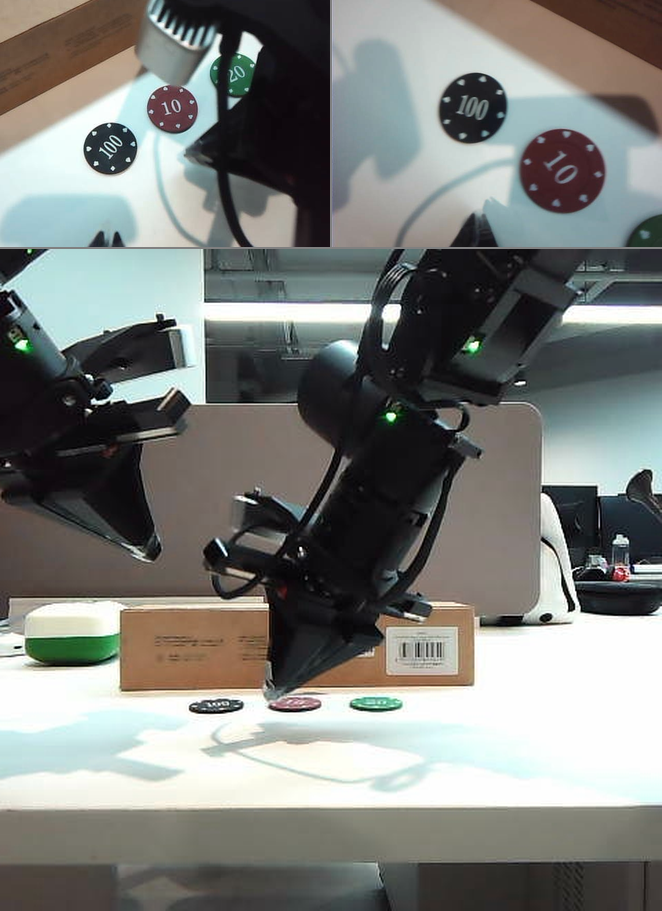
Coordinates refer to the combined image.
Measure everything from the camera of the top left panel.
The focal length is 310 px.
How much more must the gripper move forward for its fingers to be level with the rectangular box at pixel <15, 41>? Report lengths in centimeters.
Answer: That'd be 11.8 centimeters.
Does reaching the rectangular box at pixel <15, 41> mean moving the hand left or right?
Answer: I'd say left.
